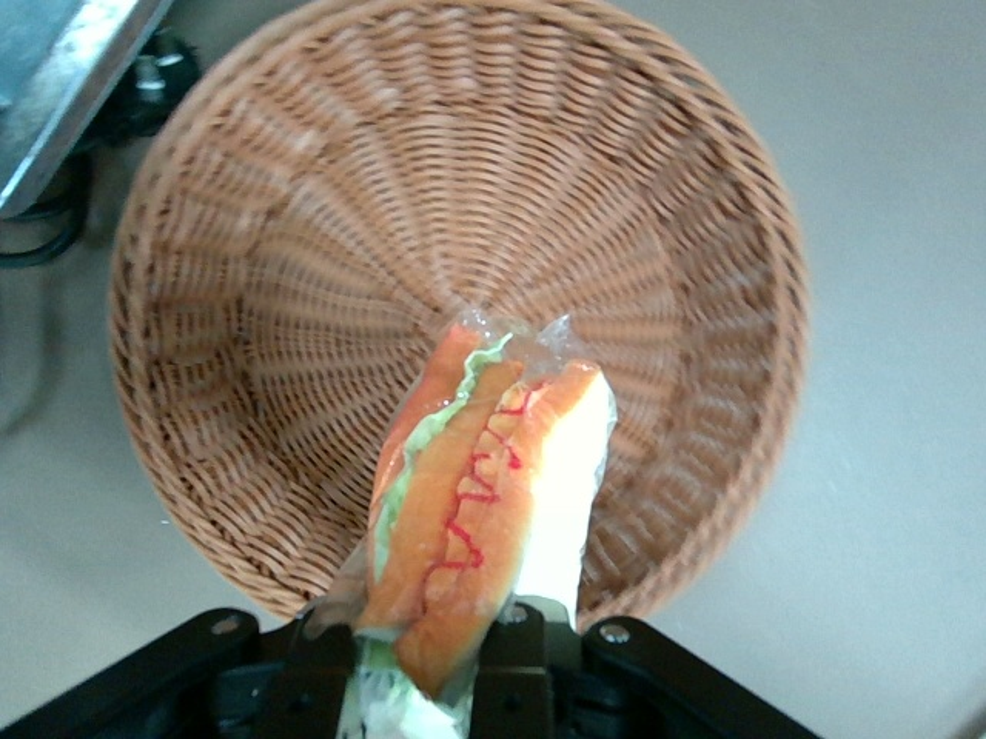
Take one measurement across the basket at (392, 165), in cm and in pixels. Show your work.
Real size ~ 28.6 cm
Edge pixels: (111, 314), (804, 314)
Size in pixels = 804 - 111 = 693 px
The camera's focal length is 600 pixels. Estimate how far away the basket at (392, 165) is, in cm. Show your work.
Depth = focal length * real size / size in pixels = 600 * 28.6 / 693 = 24.8 cm
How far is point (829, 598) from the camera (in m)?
0.334
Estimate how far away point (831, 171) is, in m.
0.299
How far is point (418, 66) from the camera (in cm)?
25.6
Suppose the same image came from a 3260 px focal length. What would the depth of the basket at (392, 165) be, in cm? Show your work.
Depth = focal length * real size / size in pixels = 3260 * 28.6 / 693 = 134.5 cm
